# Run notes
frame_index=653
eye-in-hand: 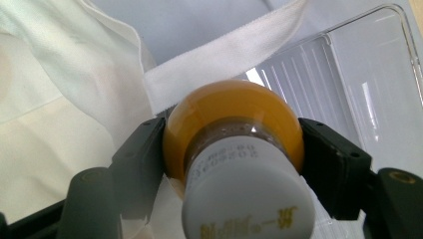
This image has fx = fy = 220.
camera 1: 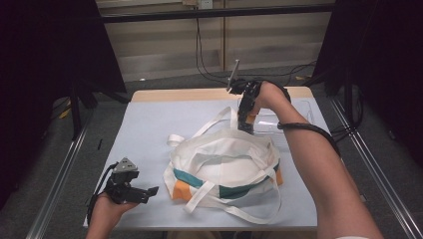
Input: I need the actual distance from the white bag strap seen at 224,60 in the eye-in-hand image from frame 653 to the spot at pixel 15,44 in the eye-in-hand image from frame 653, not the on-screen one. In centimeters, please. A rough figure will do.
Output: 21
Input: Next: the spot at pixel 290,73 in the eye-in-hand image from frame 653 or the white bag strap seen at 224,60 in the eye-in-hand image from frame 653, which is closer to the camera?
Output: white bag strap seen at 224,60 in the eye-in-hand image from frame 653
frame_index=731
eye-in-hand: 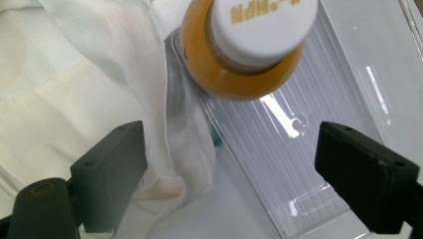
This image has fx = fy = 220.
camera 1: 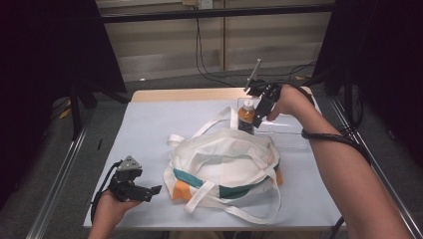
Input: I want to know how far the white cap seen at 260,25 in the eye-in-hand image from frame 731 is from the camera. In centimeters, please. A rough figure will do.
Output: 7
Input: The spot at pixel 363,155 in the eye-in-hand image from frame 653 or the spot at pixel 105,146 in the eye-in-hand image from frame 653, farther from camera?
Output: spot at pixel 105,146 in the eye-in-hand image from frame 653
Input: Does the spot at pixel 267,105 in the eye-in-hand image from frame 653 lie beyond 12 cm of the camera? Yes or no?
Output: no
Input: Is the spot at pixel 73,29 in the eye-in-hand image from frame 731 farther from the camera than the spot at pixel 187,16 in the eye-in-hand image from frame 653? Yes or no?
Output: no
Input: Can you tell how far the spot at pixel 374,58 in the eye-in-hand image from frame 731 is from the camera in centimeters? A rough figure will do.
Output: 23
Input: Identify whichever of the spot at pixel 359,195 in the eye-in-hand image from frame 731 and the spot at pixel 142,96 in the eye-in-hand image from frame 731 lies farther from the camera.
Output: spot at pixel 142,96 in the eye-in-hand image from frame 731
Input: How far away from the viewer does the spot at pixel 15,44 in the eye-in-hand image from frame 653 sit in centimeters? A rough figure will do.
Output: 20
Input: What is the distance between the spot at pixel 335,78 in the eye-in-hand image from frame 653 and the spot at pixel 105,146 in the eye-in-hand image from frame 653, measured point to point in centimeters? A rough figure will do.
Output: 24
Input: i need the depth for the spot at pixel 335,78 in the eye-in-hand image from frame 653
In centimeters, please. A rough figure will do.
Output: 21
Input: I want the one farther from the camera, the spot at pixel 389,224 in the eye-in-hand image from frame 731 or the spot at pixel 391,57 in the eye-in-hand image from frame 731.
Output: spot at pixel 391,57 in the eye-in-hand image from frame 731
